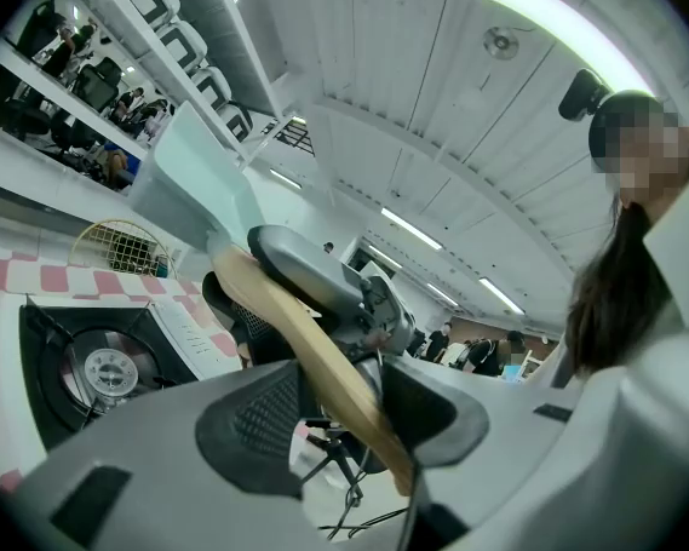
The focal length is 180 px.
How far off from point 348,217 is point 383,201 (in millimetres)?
1283

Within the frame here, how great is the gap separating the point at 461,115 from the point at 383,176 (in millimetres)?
1710

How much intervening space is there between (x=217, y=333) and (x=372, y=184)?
11.555 ft

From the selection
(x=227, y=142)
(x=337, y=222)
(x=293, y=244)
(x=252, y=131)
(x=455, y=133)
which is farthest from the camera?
(x=337, y=222)

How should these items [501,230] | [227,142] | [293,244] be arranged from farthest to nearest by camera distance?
[501,230]
[227,142]
[293,244]

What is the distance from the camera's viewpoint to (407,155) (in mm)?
2094

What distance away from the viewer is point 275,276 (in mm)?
94

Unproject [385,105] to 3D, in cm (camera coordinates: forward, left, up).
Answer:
(155.7, -45.7, 188.7)

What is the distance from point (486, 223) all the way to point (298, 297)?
10.156 feet

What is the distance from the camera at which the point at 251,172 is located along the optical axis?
468.8 cm

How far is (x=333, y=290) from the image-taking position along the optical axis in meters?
0.106

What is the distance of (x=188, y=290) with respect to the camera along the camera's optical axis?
0.492m

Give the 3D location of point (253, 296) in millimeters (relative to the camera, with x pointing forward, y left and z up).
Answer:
(94, 50, -11)

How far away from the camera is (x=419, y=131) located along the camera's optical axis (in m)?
1.638

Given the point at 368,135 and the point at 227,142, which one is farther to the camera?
the point at 368,135

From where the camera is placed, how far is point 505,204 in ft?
5.323

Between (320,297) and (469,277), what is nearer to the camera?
(320,297)

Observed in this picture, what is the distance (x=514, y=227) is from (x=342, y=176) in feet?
10.617

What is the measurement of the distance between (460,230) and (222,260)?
3506mm

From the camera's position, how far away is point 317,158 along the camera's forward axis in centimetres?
290.8

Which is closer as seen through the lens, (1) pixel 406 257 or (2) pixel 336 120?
(2) pixel 336 120

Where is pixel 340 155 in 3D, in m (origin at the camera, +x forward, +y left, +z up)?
(2.947, 0.068, 2.174)

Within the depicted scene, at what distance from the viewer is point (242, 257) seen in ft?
0.306
